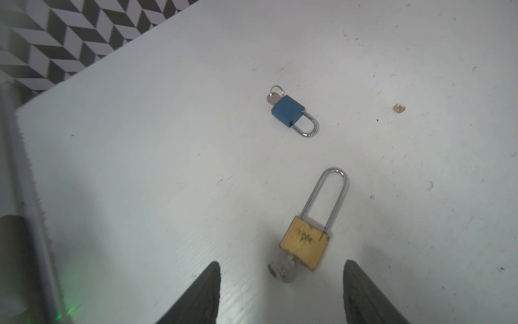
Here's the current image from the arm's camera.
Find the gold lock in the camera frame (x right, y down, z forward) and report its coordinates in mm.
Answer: [21, 48, 134]
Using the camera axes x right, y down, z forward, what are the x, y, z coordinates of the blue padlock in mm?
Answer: [12, -57, 179]
